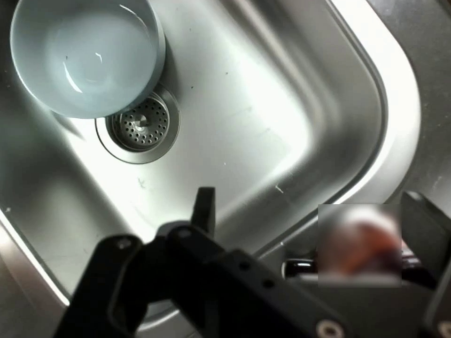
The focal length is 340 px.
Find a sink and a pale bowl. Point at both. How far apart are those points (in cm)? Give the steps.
Sink: at (233, 118), depth ≈ 44.3 cm
Pale bowl: at (88, 56), depth ≈ 46.2 cm
Offset in the image plane ≈ 21.3 cm
Depth offset = 46.2 - 44.3 = 1.9 cm
Straight-line distance = √(offset in the image plane² + depth offset²) = √(21.3² + 1.9²) = 21.4 cm
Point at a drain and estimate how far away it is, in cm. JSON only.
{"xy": [142, 122], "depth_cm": 46.1}
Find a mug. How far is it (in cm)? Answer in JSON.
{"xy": [300, 268], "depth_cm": 27.6}
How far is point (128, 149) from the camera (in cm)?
46.6
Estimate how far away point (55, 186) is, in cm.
45.0
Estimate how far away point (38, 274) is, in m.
0.325
